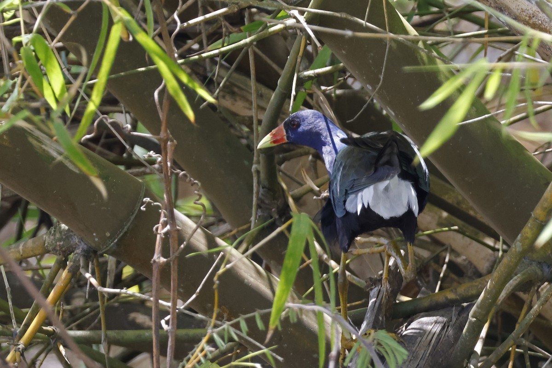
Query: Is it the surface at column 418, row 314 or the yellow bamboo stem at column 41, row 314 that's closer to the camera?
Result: The yellow bamboo stem at column 41, row 314
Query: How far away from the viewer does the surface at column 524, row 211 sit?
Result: Approx. 106.1 cm
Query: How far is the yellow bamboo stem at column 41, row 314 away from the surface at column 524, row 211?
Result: Approx. 61.7 cm
